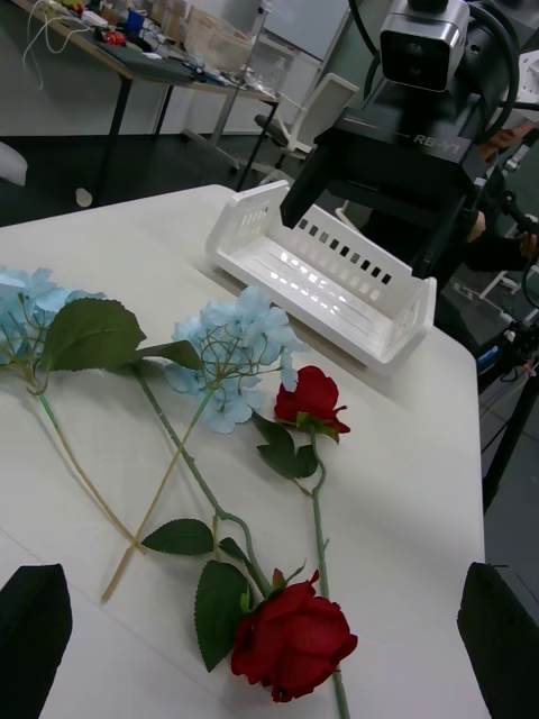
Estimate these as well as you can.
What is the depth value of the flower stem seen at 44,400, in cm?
40.0 cm
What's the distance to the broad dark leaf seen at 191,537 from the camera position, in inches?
13.9 in
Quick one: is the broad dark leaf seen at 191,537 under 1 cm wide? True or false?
false
